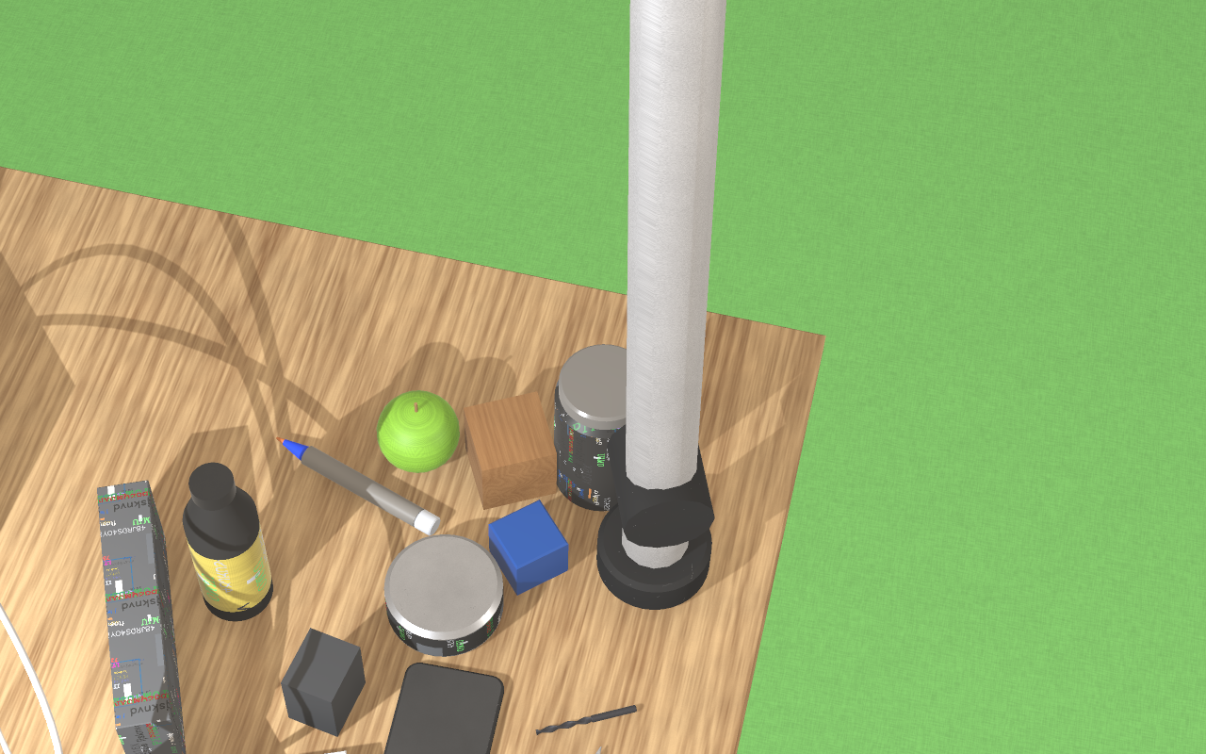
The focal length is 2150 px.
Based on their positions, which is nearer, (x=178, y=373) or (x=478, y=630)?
(x=478, y=630)

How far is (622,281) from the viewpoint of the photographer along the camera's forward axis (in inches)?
103.15

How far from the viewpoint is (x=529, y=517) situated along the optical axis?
1.554m

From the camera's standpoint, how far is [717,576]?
158.0 centimetres

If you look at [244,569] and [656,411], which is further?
[244,569]

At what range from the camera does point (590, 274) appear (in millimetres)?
2624

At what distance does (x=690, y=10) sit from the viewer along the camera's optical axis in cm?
105.9

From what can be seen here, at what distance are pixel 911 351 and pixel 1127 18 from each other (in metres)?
0.640

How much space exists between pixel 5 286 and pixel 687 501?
0.613 m

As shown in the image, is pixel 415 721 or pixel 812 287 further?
pixel 812 287

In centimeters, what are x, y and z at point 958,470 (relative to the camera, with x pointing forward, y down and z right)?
(248.3, 10.8, 41.1)

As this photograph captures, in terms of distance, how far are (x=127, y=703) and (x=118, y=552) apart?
4.53 inches

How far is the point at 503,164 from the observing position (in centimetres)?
271.6

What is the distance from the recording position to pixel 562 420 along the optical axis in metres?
1.527

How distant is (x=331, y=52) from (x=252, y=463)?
128.9cm

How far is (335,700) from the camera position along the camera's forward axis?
4.806ft

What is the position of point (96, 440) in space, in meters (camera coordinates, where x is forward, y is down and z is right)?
(1.631, 0.048, -0.385)
